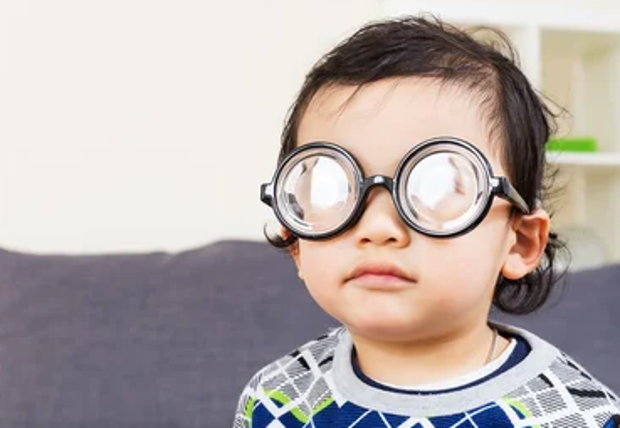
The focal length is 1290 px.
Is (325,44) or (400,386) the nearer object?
(400,386)

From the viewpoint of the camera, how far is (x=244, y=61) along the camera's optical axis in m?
3.23

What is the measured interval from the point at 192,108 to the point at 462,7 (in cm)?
71

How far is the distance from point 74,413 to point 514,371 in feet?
4.44

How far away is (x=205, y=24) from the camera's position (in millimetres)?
3221

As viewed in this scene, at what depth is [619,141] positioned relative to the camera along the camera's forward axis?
11.2 ft

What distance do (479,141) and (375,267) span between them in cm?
13

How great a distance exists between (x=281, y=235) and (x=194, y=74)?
7.07 feet

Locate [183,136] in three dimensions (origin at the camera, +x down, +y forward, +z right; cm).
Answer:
(-19, 317, -31)

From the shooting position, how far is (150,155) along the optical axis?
3143 millimetres

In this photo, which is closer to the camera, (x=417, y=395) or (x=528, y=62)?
(x=417, y=395)

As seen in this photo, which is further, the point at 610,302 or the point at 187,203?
the point at 187,203

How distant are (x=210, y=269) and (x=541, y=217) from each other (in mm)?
1445

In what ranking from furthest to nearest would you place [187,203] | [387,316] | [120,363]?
[187,203] → [120,363] → [387,316]

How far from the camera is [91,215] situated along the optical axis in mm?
3094

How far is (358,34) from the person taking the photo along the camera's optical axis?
1.03 metres

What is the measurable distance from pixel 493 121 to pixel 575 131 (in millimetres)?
2691

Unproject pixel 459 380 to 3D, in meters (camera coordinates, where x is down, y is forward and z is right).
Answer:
(0.12, 0.95, 0.11)

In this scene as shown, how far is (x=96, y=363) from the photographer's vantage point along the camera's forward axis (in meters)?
2.24

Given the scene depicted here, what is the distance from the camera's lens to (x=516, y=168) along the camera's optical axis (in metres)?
0.98

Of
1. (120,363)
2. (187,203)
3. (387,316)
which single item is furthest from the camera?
(187,203)

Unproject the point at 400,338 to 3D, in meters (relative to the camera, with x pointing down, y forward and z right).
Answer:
(0.09, 0.93, 0.07)

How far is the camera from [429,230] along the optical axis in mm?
886
